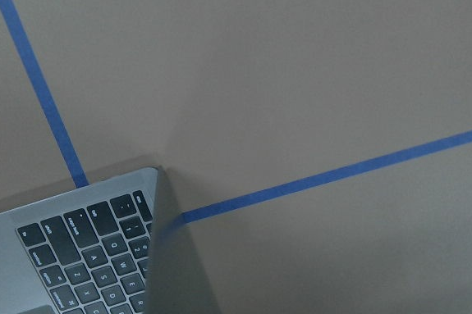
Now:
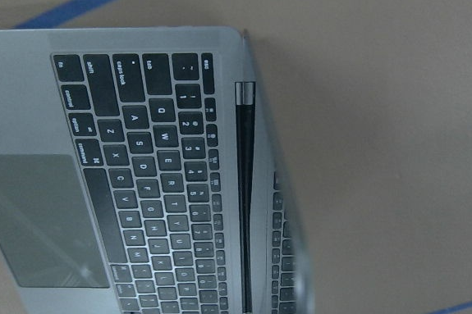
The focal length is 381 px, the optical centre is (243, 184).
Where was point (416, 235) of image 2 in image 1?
out of view
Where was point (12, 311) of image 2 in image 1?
out of view
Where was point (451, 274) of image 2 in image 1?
out of view
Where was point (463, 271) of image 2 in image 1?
out of view
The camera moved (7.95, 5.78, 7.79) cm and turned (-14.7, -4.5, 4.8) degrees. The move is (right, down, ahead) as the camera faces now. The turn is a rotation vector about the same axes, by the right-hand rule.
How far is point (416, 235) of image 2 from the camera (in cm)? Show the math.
In image 1: out of view, so can't triangulate
Depth ≈ 35.0 cm
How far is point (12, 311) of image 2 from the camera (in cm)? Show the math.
In image 1: out of view, so can't triangulate
Depth ≈ 37.4 cm
